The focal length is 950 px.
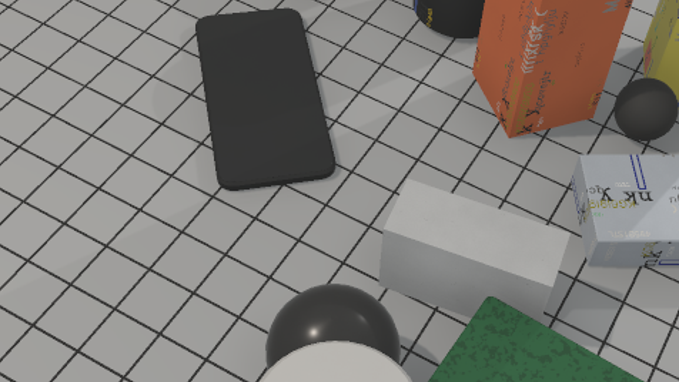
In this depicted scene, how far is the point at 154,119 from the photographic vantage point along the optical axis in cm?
65.2

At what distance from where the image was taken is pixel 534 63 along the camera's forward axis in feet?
1.939

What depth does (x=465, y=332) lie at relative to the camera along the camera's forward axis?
0.511 m

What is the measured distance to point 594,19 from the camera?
0.576 m

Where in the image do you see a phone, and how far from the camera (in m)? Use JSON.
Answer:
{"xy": [263, 100], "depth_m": 0.653}

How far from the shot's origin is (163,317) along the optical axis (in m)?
0.558

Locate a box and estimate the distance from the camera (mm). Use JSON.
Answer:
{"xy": [645, 210], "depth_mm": 575}

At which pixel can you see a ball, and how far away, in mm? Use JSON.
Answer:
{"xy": [646, 109], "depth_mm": 616}

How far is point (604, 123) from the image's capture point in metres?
0.657

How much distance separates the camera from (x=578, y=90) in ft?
2.060

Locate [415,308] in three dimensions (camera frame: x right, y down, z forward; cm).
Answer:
(4.5, 7.0, 56.3)

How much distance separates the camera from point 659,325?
1.829 feet
